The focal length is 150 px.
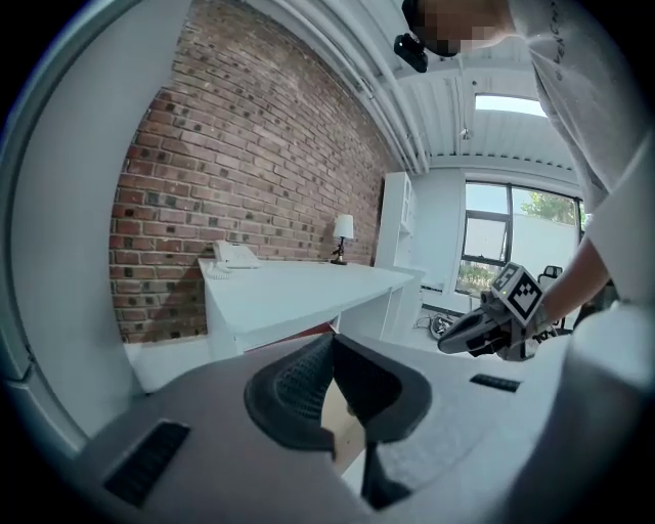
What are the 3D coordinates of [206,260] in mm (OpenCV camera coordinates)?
(-520, 5, 553)

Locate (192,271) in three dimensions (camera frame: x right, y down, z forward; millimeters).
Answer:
(-601, 55, 551)

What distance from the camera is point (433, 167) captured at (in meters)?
2.363

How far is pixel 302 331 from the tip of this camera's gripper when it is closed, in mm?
305

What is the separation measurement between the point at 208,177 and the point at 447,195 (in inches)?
129.55

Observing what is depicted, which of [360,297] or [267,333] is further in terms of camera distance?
[360,297]

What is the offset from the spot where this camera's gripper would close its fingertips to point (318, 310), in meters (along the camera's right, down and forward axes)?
(-0.029, 0.049, 0.190)

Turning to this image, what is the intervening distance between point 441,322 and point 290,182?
209.9cm

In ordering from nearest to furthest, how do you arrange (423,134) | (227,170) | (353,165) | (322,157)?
(227,170)
(322,157)
(353,165)
(423,134)

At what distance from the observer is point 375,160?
64.16 inches

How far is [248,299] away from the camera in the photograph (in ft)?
0.928

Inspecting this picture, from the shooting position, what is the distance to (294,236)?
0.963 m

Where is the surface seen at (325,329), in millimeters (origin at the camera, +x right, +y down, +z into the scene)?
(-11, 229, 481)

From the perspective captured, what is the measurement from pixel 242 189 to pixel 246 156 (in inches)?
6.97

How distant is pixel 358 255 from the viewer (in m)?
1.649

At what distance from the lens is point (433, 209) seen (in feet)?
7.961

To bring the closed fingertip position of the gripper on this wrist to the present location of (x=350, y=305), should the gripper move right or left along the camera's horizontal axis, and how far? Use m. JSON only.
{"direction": "right", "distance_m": 0.069}

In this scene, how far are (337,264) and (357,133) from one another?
4.355 ft

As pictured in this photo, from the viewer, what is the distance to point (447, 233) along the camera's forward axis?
231.0cm

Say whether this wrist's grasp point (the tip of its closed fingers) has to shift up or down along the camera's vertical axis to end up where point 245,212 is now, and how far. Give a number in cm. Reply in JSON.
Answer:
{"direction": "up", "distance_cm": 28.8}

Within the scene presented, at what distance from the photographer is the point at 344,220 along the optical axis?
110.3 cm

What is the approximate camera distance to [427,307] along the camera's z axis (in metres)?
2.468

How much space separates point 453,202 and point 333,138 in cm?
248.8

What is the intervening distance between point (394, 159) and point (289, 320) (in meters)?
2.751

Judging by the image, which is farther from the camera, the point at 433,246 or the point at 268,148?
the point at 433,246

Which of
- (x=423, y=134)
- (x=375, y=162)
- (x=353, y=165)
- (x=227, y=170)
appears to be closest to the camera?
(x=227, y=170)

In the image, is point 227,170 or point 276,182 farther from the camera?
point 276,182
